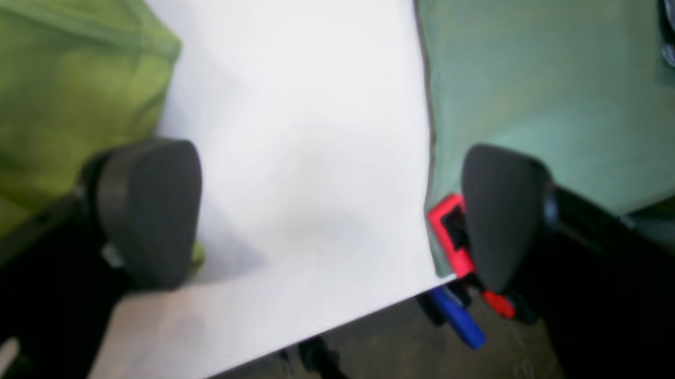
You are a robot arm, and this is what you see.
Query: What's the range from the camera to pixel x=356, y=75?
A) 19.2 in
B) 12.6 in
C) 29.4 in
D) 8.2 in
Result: D
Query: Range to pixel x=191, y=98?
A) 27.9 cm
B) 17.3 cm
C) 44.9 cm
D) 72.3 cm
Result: B
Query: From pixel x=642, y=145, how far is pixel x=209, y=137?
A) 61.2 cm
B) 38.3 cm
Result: B
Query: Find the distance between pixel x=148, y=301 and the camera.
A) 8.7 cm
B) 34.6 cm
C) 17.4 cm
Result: C
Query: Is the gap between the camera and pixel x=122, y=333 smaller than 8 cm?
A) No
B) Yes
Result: A
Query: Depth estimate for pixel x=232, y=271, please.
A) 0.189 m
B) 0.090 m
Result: A
